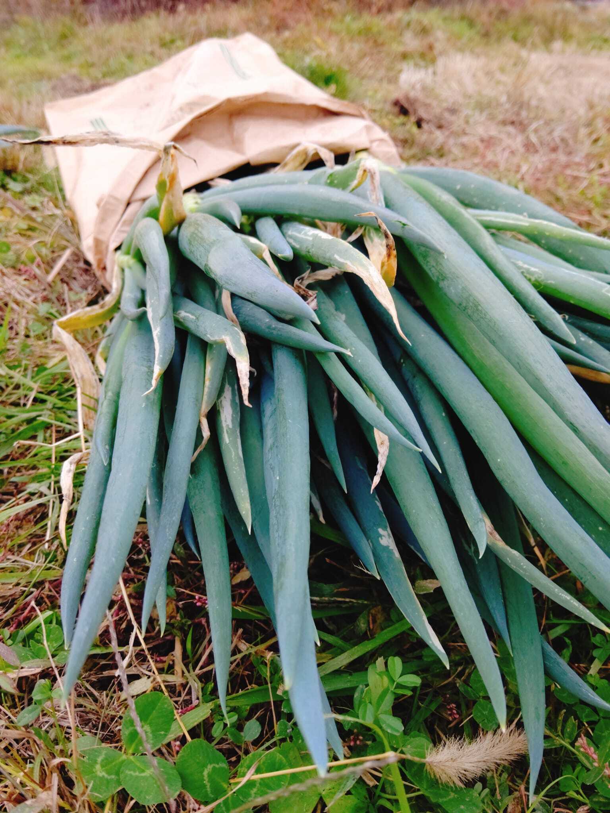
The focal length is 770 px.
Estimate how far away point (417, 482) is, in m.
0.51
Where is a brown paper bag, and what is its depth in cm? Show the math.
Pixel: (206, 126)
Opposite edges: (59, 170), (357, 106)
Size in the image = √((357 − 59)² + (170 − 106)²) = 305 px
Physical size ≈ 35.8 cm
Depth = focal length × physical size ÷ size in the image = 770 × 35.8 ÷ 305 = 90.4 cm
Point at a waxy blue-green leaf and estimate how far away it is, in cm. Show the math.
Pixel: (119, 491)
Opposite edges: (66, 696), (148, 325)
Size in the image = √((148 − 66)² + (696 − 325)²) = 380 px
Physical size ≈ 23.8 cm
Depth = focal length × physical size ÷ size in the image = 770 × 23.8 ÷ 380 = 48.2 cm
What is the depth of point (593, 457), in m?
0.48
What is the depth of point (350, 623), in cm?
61.3
